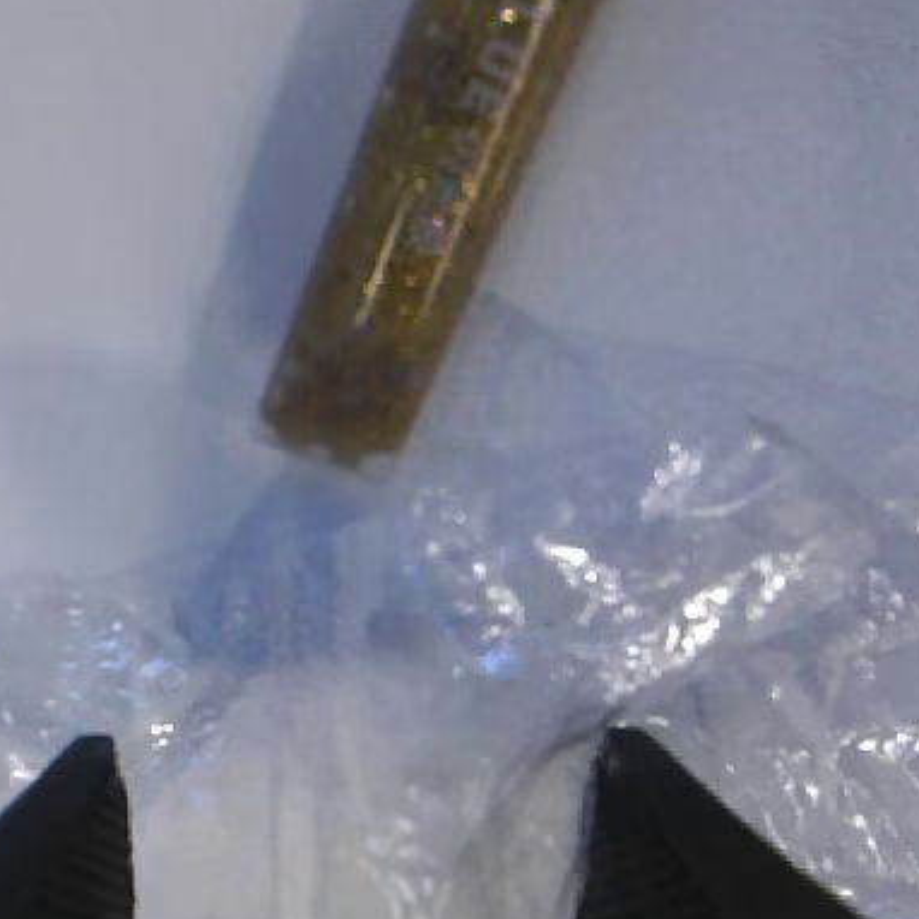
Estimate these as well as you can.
- What planar move lines the claw up with the glitter glue tube, no forward motion? Reply in plain English.
- It needs 0.7 cm to the right and 5.6 cm up.
